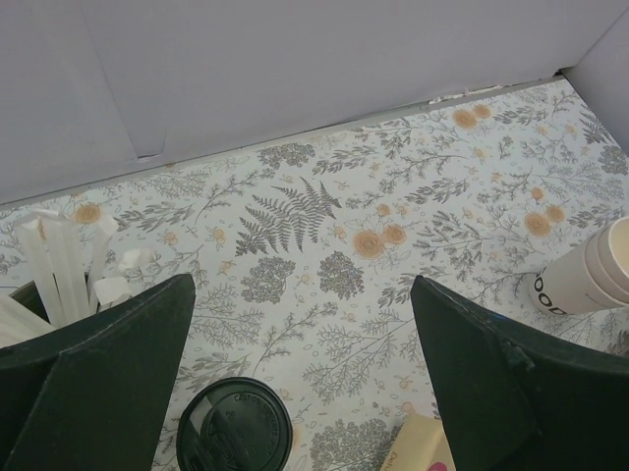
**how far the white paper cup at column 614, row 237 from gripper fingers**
Roughly 400 mm

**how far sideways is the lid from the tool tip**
Left: 55 mm

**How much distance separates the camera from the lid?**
Roughly 297 mm

